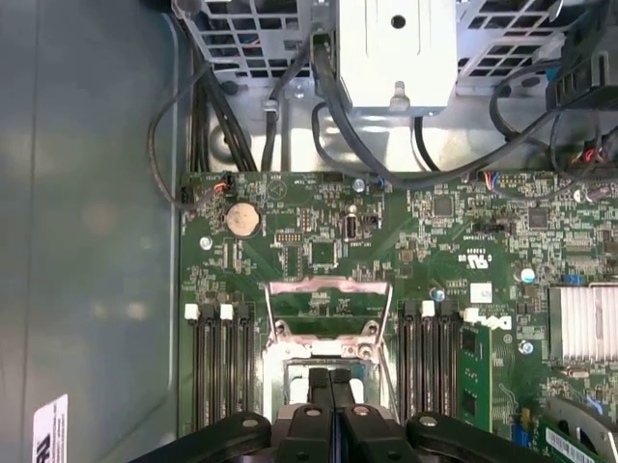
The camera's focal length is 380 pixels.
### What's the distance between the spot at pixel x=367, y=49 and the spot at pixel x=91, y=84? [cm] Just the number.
10.9

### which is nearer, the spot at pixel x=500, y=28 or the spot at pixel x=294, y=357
spot at pixel x=500, y=28

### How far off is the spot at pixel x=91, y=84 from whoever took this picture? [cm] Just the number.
14.2

